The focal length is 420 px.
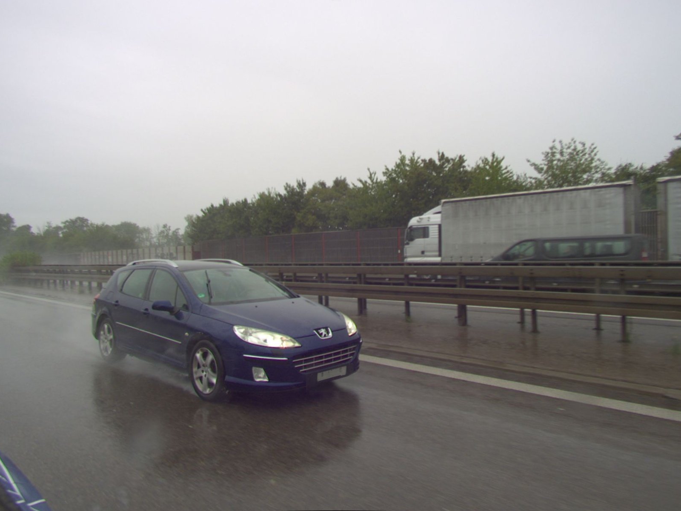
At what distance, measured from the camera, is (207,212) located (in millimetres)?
53480

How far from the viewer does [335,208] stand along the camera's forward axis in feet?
133

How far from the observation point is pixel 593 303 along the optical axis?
262 inches

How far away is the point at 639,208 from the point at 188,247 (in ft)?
160

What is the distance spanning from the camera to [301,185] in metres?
43.9

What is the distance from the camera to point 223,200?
175 feet

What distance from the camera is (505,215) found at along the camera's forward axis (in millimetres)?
18888

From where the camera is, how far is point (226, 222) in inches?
1880

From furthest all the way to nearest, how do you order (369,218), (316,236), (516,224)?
(316,236)
(369,218)
(516,224)

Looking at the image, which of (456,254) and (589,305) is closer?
(589,305)

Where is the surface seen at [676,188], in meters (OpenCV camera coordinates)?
(11.84, -2.31, 15.03)

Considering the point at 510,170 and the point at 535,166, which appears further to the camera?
the point at 510,170

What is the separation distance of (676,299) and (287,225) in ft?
127

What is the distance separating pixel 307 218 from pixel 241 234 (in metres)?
8.76

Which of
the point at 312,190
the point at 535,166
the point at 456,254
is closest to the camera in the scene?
the point at 456,254

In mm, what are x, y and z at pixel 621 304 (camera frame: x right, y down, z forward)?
(4234, 716, 6428)

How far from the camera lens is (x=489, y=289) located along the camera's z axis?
765 centimetres

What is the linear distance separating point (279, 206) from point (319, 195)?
4299 millimetres

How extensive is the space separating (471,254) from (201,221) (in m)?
41.3

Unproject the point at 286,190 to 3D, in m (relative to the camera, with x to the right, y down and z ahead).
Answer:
(-5.53, -6.48, 43.21)

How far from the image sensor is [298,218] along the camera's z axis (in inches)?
1642

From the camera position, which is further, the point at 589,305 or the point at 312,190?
the point at 312,190

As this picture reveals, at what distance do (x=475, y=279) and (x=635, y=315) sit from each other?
11.5 feet
